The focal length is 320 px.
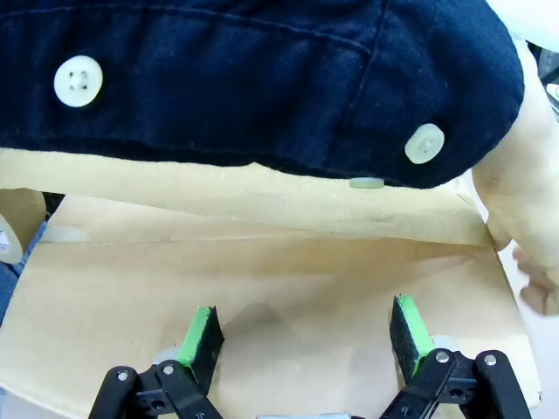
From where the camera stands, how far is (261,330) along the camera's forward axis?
0.151m

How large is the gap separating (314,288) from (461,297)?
0.273 feet

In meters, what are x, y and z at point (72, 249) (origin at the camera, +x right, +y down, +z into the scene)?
(-0.161, 0.027, 0.211)

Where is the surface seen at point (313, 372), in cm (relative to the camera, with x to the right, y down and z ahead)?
(1.6, 7.3, 13.4)

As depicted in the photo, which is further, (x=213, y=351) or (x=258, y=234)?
(x=258, y=234)

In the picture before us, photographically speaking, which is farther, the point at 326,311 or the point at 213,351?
the point at 326,311

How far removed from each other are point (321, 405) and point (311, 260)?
0.088 meters

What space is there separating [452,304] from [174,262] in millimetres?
168

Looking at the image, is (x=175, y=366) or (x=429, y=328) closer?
(x=175, y=366)

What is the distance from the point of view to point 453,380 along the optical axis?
7.8cm

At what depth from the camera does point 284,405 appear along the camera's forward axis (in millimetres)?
124

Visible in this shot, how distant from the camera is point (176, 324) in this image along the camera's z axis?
0.537 ft

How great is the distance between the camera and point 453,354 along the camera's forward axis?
0.086 meters

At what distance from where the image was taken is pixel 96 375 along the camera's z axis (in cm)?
14.0

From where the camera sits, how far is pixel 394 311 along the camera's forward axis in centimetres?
13.3

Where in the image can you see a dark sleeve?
(263, 78)

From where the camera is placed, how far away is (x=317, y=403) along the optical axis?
4.83 inches
